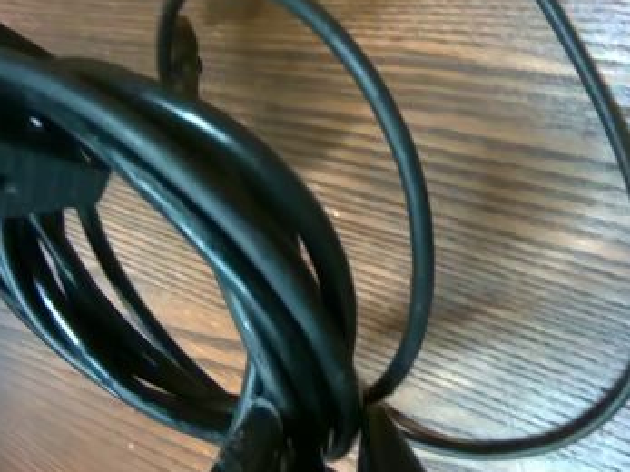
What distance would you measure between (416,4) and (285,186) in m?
0.08

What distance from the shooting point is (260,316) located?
87mm

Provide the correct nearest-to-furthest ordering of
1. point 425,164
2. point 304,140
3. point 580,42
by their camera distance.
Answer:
point 580,42, point 425,164, point 304,140

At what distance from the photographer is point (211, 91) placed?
0.19m

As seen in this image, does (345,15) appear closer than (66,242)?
No

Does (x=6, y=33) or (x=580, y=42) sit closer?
(x=6, y=33)

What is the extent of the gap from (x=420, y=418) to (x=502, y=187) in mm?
71

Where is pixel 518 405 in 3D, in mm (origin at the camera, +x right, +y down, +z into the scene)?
(52, 43, 149)

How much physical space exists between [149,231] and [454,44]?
13.4 centimetres

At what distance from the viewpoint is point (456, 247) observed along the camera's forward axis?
149 mm

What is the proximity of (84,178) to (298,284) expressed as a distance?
0.05 m

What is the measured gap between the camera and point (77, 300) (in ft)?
0.41

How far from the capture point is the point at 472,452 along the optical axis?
0.16 meters

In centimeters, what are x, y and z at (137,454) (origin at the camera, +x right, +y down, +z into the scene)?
(-7.7, 9.5, 26.0)

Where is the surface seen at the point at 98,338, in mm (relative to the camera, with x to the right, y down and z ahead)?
(-46, 22, 127)

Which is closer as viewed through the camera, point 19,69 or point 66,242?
point 19,69

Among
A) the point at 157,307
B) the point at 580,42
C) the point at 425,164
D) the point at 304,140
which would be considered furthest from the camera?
the point at 157,307

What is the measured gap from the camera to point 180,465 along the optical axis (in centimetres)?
24.3

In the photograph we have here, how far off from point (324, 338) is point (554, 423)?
8.6 cm

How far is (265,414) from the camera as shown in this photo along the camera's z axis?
0.291 feet

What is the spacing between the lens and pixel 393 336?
167 mm

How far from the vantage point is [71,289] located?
0.12 m

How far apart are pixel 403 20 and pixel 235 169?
0.08 m
